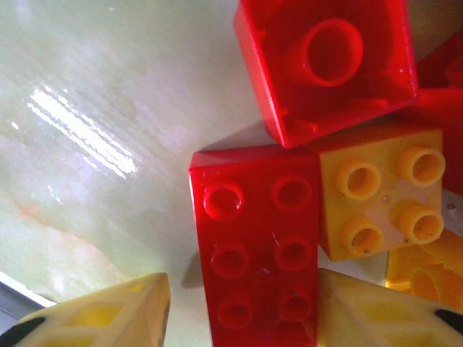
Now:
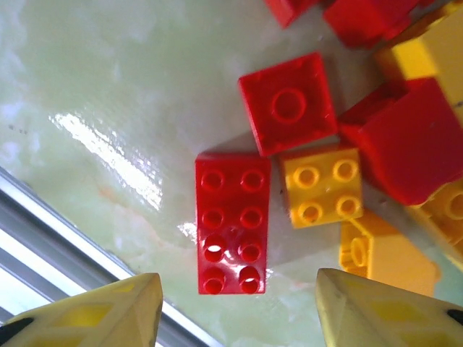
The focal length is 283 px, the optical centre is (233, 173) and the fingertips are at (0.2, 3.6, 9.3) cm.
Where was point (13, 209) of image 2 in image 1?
out of view
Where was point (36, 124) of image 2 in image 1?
out of view
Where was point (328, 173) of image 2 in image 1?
[395, 173]
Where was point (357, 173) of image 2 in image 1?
[442, 170]
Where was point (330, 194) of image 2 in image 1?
[396, 206]
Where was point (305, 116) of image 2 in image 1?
[360, 73]
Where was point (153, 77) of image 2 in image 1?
[89, 16]
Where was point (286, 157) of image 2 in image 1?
[324, 147]
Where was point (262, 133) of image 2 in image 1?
[284, 106]
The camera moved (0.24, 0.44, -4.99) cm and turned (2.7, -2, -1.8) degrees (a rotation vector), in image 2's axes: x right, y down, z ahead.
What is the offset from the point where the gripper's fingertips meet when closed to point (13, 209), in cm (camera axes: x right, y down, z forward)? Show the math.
Same point in image 1: out of view, so can't triangulate
Depth ≈ 14.0 cm
Right of the camera ≈ -11.1 cm
Down from the camera ≈ 1.8 cm
From the fingertips = (right, down, depth) - fingertips = (-11.1, 1.8, 14.0) - (0.2, 3.6, 9.3) = (-11.3, -1.8, 4.7) cm
Between the fingers? no
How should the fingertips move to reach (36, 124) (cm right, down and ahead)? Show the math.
Same point in image 1: out of view, so can't triangulate
Depth ≈ 12.8 cm
Right of the camera ≈ -9.1 cm
Down from the camera ≈ -2.3 cm
From the fingertips = (right, down, depth) - fingertips = (-9.1, -2.3, 12.8) - (0.2, 3.6, 9.3) = (-9.3, -5.9, 3.5) cm
Between the fingers? no
